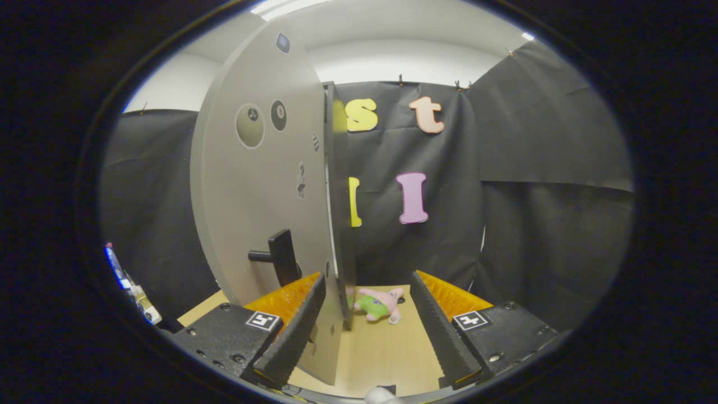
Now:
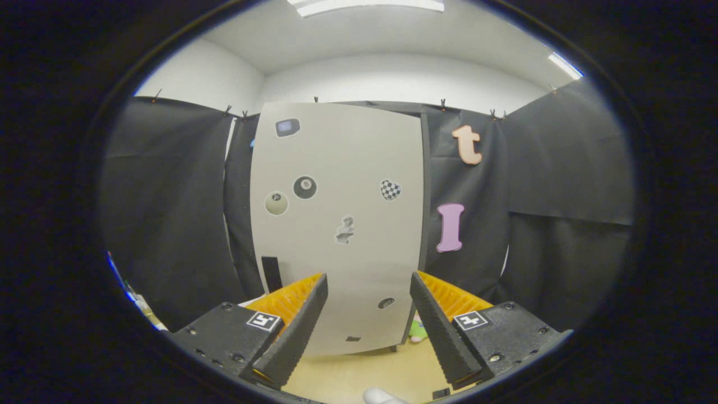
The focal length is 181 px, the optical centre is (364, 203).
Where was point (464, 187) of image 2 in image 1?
[426, 156]
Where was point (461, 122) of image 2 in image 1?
[419, 94]
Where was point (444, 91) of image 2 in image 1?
[403, 69]
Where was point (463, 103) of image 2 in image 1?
[423, 78]
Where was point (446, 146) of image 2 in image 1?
[404, 118]
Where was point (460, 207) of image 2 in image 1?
[421, 176]
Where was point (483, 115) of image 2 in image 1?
[447, 87]
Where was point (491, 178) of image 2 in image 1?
[457, 146]
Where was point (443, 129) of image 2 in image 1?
[400, 102]
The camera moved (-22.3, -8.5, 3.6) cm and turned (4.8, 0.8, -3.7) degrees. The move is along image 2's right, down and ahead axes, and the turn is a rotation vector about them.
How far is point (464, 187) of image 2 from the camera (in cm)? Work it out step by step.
Same point in image 1: (426, 156)
Lens distortion: too large to triangulate
Depth ≈ 86.5 cm
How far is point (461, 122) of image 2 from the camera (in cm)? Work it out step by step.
Same point in image 1: (419, 94)
Lens distortion: too large to triangulate
Depth ≈ 86.4 cm
